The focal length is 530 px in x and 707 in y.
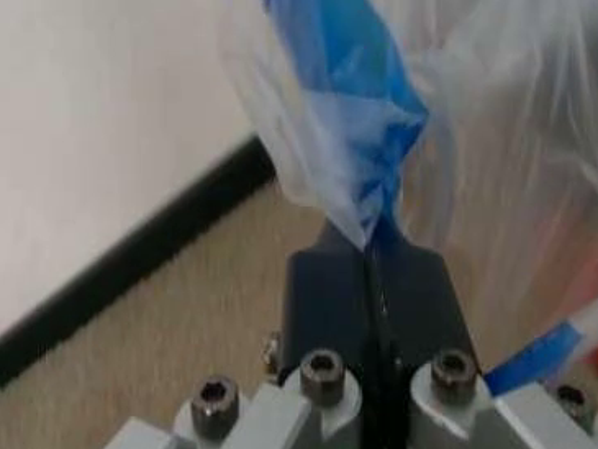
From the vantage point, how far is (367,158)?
118 mm

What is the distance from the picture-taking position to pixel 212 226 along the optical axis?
0.594 metres

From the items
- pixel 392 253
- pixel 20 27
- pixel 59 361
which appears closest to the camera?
pixel 392 253

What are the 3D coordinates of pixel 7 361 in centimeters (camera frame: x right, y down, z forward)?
(-34.5, 12.2, 63.5)

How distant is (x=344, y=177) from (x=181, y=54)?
40.8 centimetres

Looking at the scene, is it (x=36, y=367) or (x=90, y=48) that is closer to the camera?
(x=90, y=48)

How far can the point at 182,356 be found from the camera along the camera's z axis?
532 mm

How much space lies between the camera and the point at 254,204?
0.578m

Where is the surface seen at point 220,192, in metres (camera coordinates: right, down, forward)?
(-0.084, -0.025, 0.576)

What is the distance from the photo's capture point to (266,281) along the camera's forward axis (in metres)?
0.523

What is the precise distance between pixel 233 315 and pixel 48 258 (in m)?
0.215

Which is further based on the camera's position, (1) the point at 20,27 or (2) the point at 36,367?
(2) the point at 36,367

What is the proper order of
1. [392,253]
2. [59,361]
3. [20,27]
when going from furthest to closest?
[59,361], [20,27], [392,253]

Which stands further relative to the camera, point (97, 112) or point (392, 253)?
point (97, 112)

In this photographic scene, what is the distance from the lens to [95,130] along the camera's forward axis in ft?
1.682

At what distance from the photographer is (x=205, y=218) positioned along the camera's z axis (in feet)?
1.931

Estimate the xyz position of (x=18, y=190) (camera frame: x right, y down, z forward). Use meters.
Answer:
(-0.274, -0.024, 0.528)

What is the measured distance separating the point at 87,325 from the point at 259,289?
23.7 centimetres

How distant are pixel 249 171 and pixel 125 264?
0.163m

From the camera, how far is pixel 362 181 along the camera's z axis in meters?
0.118

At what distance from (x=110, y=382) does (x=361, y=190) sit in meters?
0.513

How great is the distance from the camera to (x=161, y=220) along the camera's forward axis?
579mm

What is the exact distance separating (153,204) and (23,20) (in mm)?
180
